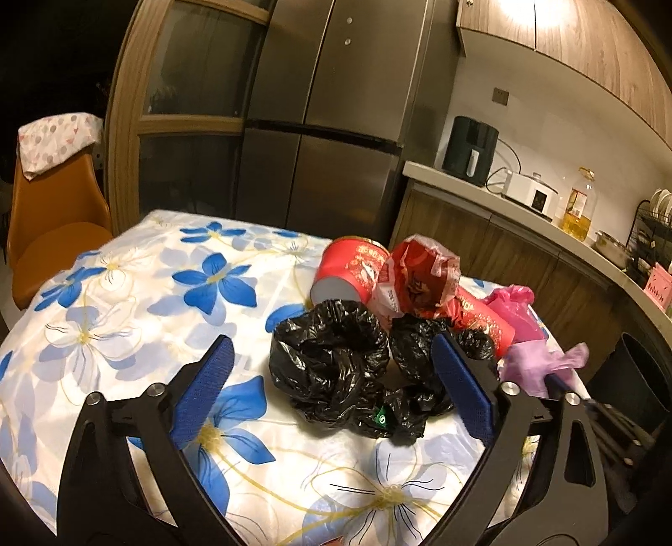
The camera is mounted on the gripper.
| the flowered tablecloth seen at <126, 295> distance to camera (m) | 0.18 |
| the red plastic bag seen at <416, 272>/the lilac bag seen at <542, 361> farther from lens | red plastic bag |
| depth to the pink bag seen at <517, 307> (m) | 0.22 |
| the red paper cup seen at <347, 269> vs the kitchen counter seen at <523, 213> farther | kitchen counter |
